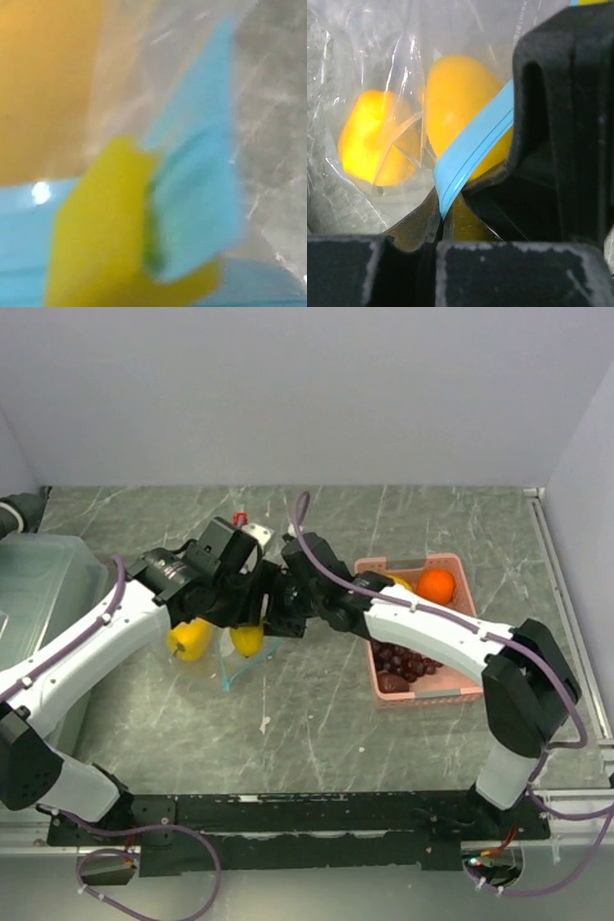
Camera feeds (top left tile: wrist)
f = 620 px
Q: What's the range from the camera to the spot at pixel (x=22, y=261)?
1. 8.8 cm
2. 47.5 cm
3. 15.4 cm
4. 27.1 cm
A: 1. 8.8 cm
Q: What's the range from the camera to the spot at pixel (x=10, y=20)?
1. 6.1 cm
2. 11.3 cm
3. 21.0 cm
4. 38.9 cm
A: 2. 11.3 cm
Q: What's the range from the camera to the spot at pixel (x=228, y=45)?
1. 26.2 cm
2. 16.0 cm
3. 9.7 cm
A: 1. 26.2 cm
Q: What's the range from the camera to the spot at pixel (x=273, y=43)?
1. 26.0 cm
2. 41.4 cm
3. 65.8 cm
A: 1. 26.0 cm
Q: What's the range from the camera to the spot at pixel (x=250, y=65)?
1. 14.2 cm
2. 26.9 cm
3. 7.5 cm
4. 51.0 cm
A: 2. 26.9 cm
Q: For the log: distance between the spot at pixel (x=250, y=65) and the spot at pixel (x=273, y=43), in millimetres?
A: 14 mm
